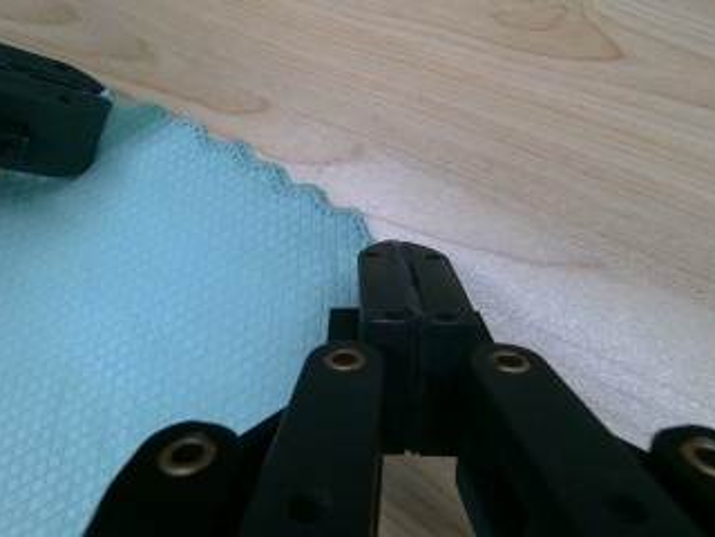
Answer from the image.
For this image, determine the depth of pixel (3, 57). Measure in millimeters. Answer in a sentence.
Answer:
Pixel (3, 57) has a depth from the camera of 116 millimeters.
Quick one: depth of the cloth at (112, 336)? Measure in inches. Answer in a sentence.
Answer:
The cloth at (112, 336) has a depth from the camera of 4.7 inches.
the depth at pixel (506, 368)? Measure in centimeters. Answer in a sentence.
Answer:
Looking through the camera, pixel (506, 368) is about 6.9 centimeters away.
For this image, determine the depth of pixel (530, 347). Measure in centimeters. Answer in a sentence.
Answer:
The distance between the lens and pixel (530, 347) is 10.7 centimeters.
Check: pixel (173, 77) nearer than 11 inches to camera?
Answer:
yes
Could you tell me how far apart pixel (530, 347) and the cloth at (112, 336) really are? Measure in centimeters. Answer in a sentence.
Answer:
The Euclidean distance from pixel (530, 347) to the cloth at (112, 336) measures 9.9 centimeters.
